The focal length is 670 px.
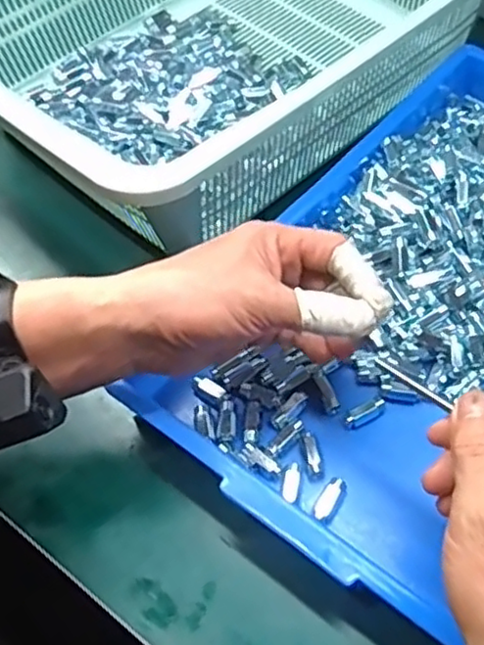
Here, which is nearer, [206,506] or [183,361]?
[183,361]

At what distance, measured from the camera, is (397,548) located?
14.59 inches

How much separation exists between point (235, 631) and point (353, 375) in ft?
0.575

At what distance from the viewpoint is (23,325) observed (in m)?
0.341

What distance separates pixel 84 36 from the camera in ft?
2.112

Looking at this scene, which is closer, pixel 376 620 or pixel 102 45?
pixel 376 620

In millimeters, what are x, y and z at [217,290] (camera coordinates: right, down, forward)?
(-10, -15, 337)

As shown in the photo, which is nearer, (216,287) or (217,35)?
(216,287)

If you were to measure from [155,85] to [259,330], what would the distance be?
320 mm

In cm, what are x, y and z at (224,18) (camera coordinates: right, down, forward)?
(-1.2, -28.9, 66.6)

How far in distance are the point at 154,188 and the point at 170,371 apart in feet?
0.353

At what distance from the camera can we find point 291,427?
41.0 cm

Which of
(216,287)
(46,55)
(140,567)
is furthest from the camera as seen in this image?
(46,55)

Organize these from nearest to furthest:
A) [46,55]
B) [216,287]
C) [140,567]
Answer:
[216,287] → [140,567] → [46,55]

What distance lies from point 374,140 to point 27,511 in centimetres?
35.2

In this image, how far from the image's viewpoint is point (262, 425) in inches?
16.51

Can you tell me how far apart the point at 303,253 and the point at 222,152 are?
0.083 metres

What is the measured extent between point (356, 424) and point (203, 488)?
0.104 meters

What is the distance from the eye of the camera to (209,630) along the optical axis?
0.362 m

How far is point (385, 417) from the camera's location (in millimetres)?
418

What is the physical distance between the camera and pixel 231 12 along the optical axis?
2.207 ft

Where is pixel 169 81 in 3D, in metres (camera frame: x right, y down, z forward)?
(-0.055, -0.198, 0.581)

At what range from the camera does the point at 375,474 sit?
0.400 metres
